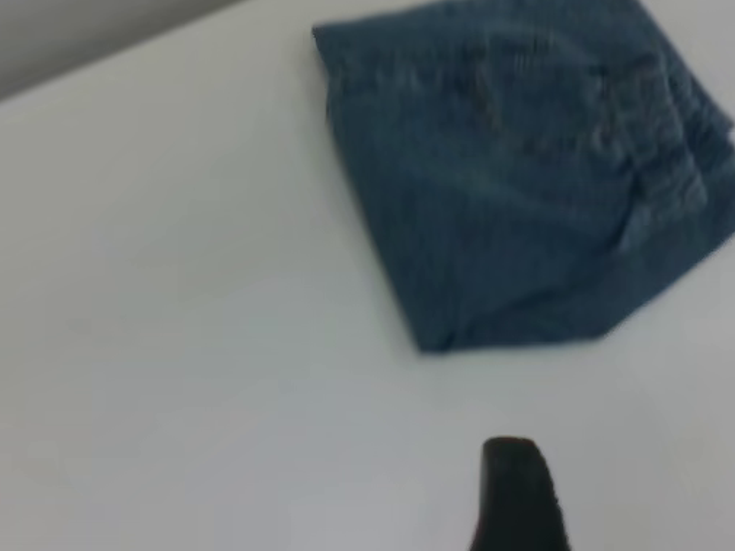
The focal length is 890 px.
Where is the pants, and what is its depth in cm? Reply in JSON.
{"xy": [517, 165], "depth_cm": 62.2}
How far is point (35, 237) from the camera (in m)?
0.627
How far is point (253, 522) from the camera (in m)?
0.559
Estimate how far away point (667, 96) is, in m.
0.634
